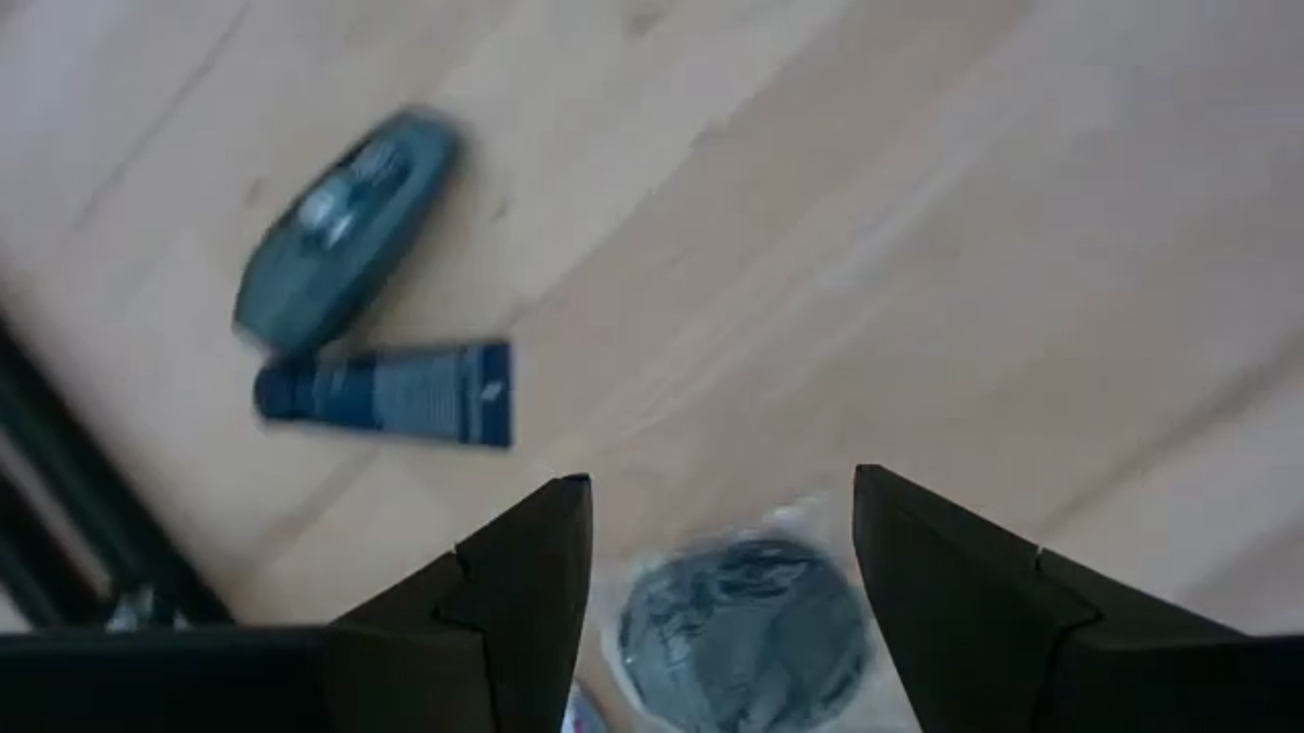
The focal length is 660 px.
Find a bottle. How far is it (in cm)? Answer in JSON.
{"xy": [422, 393], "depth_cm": 26.6}
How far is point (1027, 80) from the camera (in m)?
0.23
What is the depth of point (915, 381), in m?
0.24
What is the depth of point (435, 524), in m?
0.29
